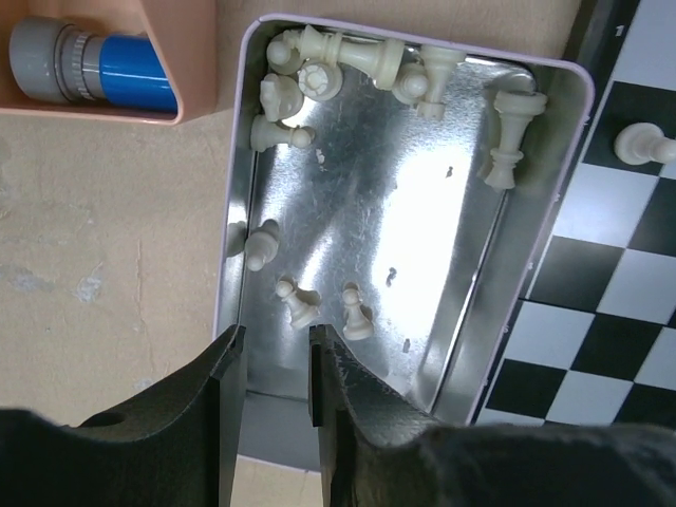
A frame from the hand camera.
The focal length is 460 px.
remaining gripper advance to the chessboard at column 668, row 275?
That'd be 0.045m.
Along the direction of approach, how far does the white pawn at column 302, row 315 lie ahead of the tips?
Approx. 0.047m.
What left-right shift would put the TCP in line with the white pawn at column 302, row 315?
Should be 0.005m to the right.
whats the distance to the metal tin at column 402, row 180 from the gripper fingers
approx 0.097m
Measure the sideways offset of the chessboard at column 668, row 275 from the jaws.
0.165m to the right to line up with the chessboard at column 668, row 275.
